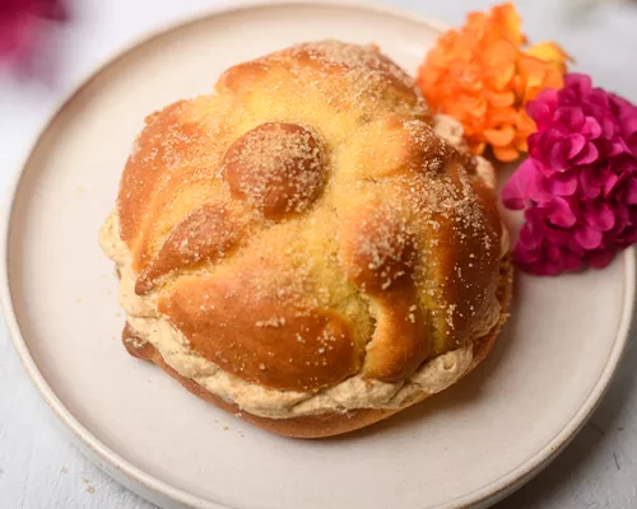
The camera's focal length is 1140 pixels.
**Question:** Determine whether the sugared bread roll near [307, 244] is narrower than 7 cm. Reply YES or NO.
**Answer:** NO

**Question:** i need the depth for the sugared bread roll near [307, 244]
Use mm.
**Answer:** 334 mm

